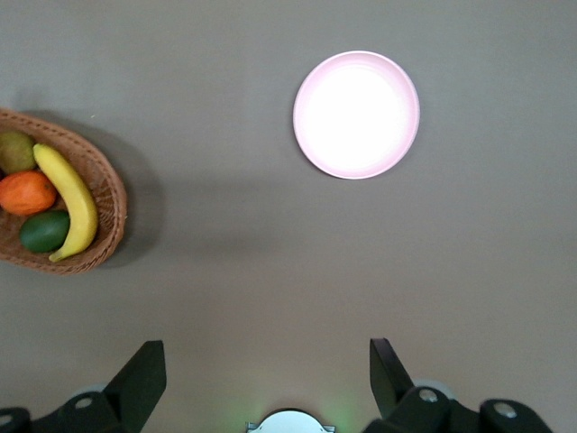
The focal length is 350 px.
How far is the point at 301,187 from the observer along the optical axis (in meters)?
0.603

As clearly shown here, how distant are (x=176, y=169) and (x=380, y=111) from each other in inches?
14.00

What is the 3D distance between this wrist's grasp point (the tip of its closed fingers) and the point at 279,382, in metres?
0.594

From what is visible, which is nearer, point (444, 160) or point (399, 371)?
point (399, 371)

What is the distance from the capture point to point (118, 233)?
1.830ft

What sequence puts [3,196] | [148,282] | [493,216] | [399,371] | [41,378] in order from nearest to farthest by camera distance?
[399,371] < [3,196] < [493,216] < [148,282] < [41,378]

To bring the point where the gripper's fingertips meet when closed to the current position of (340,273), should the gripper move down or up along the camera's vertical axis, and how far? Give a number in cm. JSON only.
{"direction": "down", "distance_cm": 4.2}

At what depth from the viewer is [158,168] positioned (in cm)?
60.1

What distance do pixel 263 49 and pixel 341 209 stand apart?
0.958 feet

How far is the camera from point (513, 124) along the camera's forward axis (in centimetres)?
57.0

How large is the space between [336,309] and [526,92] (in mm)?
486

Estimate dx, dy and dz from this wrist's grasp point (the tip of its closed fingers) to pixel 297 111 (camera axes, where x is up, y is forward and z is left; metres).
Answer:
(0.229, 0.390, -0.021)

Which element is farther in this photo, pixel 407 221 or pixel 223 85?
pixel 407 221

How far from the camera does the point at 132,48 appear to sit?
558 millimetres

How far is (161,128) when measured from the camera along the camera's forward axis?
1.922ft

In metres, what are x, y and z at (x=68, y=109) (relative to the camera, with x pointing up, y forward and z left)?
(0.182, 0.582, 0.375)

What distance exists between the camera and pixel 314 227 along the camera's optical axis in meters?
0.619

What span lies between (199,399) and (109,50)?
0.666 meters

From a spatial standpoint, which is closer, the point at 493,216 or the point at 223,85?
the point at 223,85

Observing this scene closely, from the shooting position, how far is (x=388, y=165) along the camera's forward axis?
22.34 inches

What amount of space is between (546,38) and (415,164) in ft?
0.893

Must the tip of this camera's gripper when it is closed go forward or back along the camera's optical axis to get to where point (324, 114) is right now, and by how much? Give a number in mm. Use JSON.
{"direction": "forward", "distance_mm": 398}

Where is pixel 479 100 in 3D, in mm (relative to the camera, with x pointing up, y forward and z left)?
(191, 562, -306)

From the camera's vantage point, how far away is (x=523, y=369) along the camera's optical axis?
0.674m

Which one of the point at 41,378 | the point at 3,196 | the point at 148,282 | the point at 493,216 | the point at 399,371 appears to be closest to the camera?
the point at 399,371

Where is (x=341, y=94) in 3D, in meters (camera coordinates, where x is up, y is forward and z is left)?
(0.197, 0.555, -0.081)

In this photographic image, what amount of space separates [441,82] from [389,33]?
0.371ft
